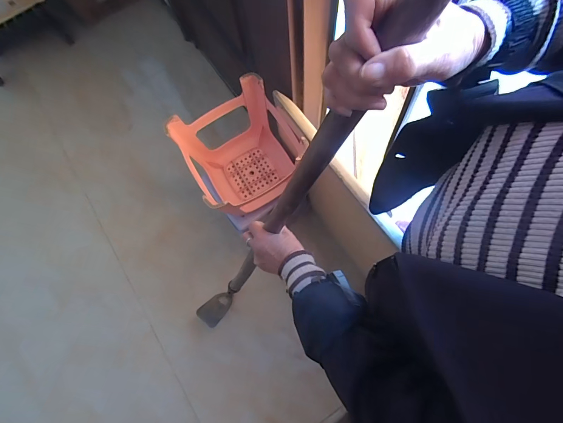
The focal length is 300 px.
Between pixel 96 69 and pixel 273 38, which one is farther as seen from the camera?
pixel 96 69

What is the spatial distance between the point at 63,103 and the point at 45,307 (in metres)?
0.879

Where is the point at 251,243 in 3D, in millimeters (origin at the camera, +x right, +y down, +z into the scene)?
(-48, 50, 476)

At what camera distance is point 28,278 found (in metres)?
1.207

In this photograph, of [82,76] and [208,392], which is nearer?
[208,392]

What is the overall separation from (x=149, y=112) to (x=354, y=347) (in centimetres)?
149.4

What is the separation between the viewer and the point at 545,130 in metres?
0.192

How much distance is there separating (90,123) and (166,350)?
106.5cm

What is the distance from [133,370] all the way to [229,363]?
34.5cm

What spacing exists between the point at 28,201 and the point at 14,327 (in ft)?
1.611

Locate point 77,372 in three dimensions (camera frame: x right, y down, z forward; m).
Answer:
(-0.741, 0.584, 1.086)

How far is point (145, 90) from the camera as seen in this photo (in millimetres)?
1452

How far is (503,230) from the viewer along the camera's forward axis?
19.3cm

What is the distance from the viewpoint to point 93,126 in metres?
1.387

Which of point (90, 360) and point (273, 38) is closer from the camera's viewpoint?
point (273, 38)

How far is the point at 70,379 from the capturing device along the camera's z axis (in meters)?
1.077

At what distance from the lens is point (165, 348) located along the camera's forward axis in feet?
3.534

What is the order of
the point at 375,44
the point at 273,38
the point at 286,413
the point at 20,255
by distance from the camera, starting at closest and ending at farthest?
the point at 375,44 → the point at 273,38 → the point at 286,413 → the point at 20,255

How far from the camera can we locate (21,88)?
1.261m

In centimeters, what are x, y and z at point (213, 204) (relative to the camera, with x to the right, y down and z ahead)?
(-15.6, -1.7, 68.3)

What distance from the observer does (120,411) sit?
1.044 meters

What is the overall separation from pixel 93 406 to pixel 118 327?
0.898 ft

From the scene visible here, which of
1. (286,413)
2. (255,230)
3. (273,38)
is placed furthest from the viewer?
(286,413)
